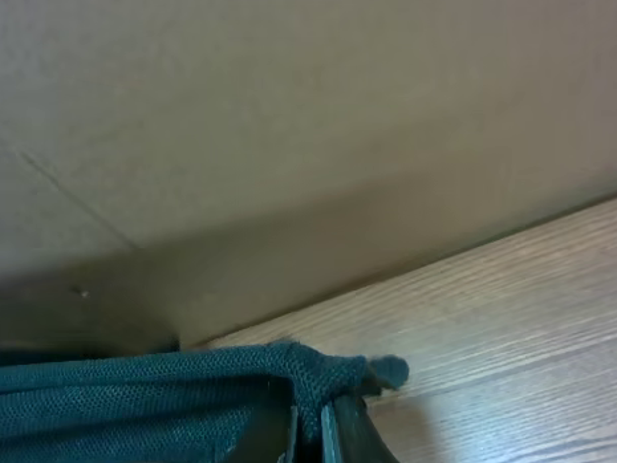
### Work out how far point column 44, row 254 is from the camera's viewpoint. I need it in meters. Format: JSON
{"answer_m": 0.433}

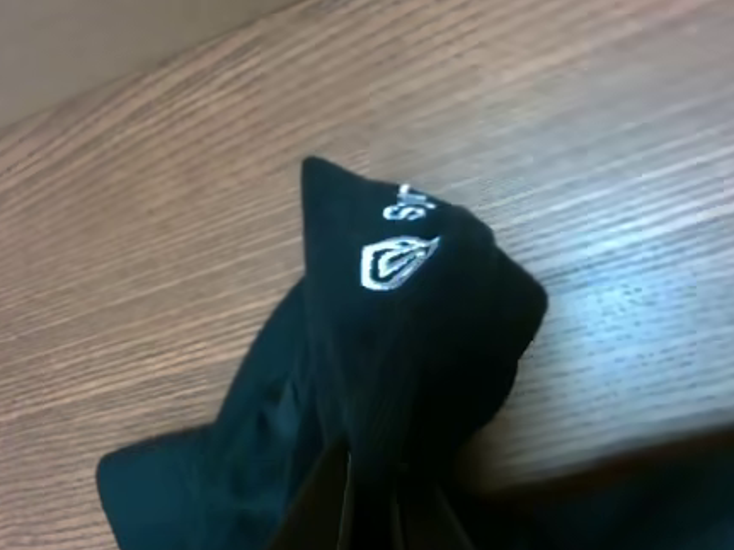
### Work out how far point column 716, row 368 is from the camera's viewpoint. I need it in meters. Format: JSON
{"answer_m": 0.205}

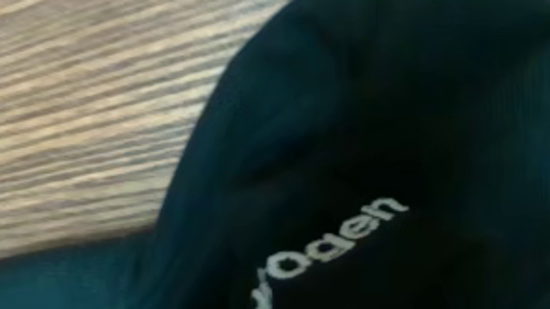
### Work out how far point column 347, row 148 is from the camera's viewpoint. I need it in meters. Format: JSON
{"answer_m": 0.124}

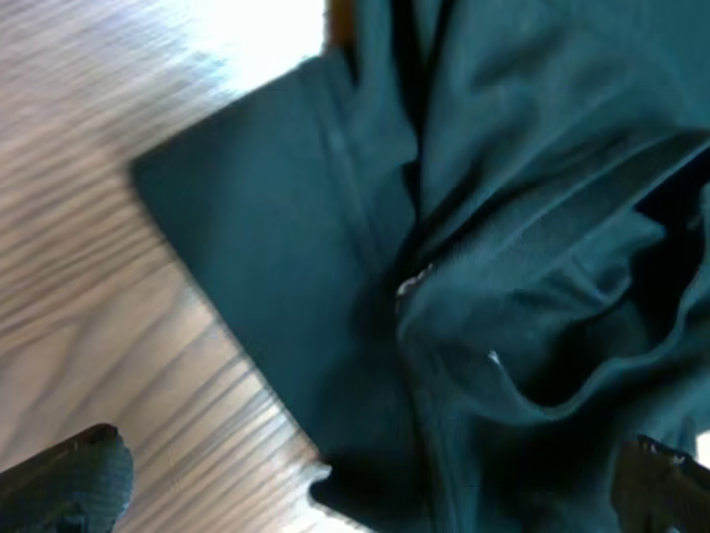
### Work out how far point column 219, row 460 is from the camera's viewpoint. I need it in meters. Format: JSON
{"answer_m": 0.199}

